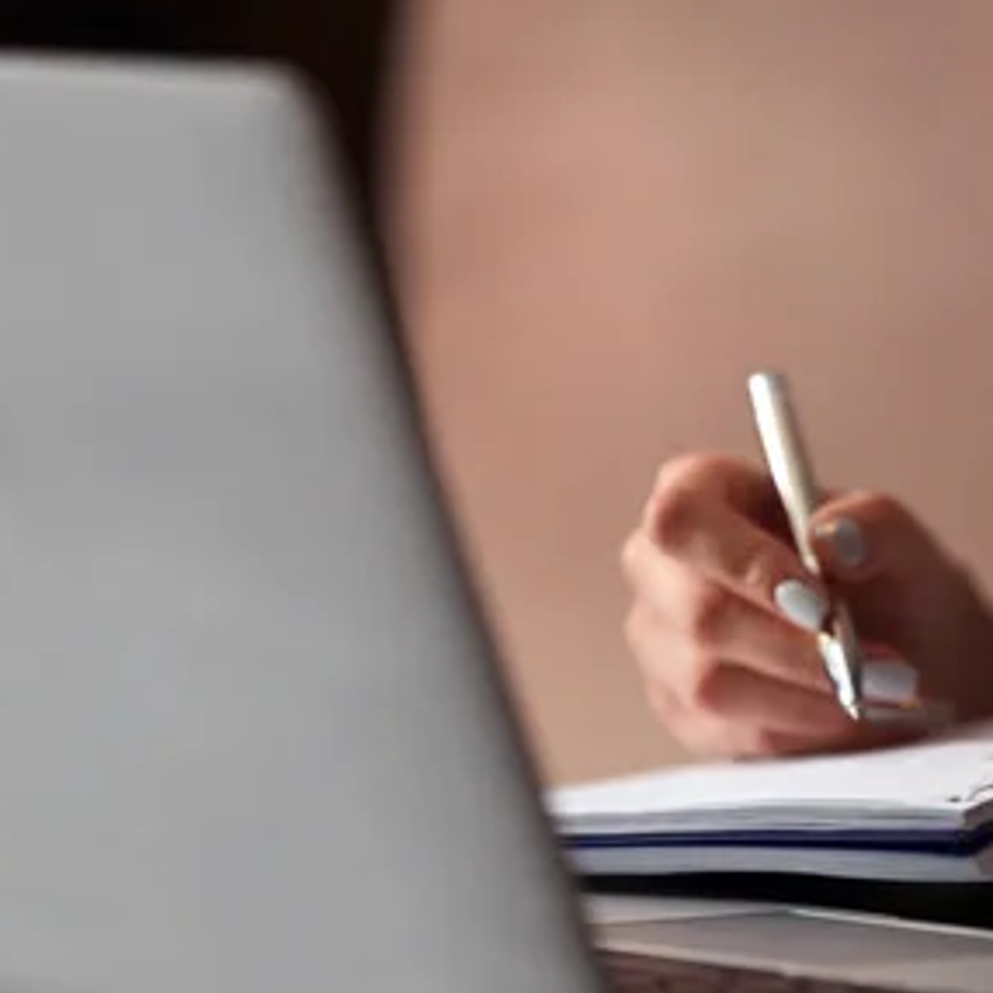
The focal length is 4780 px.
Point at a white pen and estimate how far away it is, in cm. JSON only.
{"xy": [800, 526], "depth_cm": 158.0}
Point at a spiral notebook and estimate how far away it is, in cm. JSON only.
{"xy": [925, 800], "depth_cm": 139.9}
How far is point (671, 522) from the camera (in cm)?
156.7
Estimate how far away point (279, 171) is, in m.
1.06
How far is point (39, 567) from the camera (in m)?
1.14
